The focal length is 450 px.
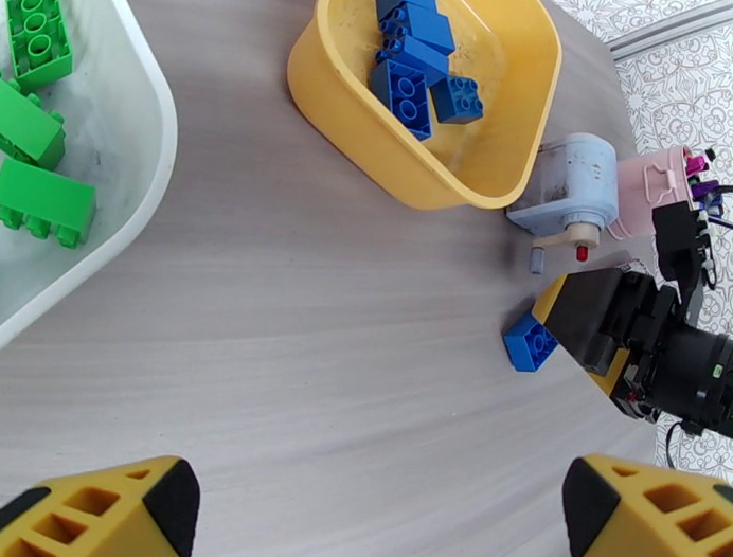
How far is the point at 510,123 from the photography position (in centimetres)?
30.1

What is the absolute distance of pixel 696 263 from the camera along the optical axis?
0.230 meters

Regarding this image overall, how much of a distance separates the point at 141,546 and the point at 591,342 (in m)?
0.237

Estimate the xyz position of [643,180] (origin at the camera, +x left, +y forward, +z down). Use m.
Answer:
(-0.291, 0.390, -0.103)

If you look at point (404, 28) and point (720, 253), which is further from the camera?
point (720, 253)

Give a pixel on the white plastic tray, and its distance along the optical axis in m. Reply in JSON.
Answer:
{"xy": [156, 125], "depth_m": 0.144}

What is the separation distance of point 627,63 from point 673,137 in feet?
0.529

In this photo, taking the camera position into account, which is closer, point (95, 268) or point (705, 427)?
point (95, 268)

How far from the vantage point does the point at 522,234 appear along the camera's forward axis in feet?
1.195

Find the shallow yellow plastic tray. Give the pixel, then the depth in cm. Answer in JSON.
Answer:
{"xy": [322, 63], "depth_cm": 19.5}

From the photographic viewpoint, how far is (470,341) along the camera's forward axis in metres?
0.312

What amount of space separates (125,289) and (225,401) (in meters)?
0.074

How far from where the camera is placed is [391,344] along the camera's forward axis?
27.1 centimetres

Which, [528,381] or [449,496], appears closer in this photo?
[449,496]

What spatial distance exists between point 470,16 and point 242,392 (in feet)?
1.182

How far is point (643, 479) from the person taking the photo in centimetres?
7.0

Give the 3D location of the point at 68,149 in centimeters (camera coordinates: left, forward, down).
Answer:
(14.3, 17.0, -6.2)

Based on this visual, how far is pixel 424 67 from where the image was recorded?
0.265 metres

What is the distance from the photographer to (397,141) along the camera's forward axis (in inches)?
8.26
